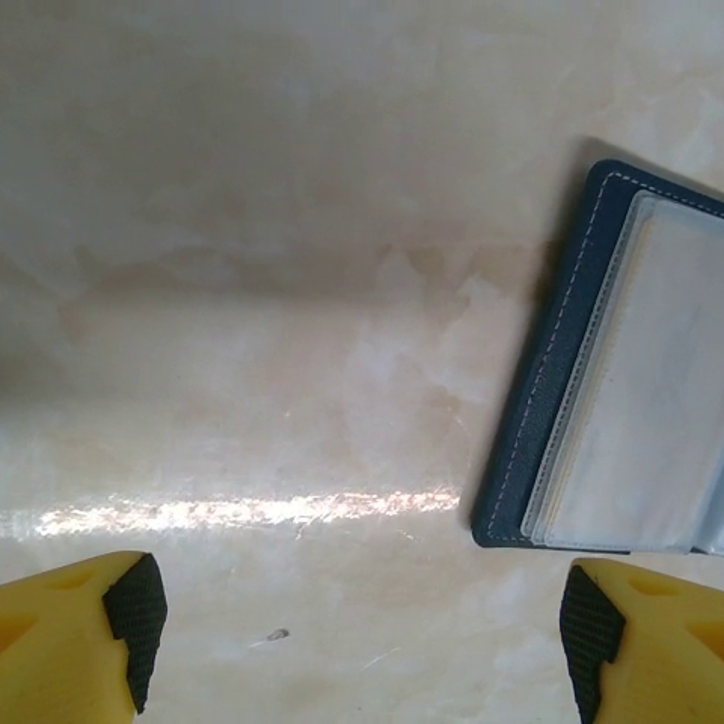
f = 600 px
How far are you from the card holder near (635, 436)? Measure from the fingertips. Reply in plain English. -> The straight-line distance between the gripper tips and the card holder near (635, 436) is 10.4cm.
